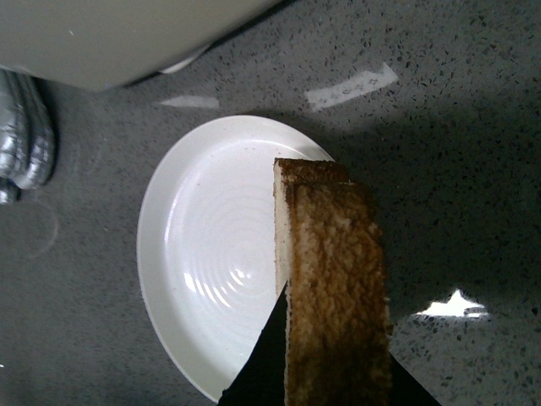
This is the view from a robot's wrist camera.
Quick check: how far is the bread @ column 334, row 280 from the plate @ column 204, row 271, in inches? That's roughly 8 in.
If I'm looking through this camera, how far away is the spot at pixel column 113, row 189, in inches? Roughly 12 in from the viewpoint.
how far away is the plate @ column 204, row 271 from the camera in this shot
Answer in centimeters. Around 24 cm.
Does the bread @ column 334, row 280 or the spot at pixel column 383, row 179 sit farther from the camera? The spot at pixel column 383, row 179, by depth.
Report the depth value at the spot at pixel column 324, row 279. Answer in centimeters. Close to 6 cm.
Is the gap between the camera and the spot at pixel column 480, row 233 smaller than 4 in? no
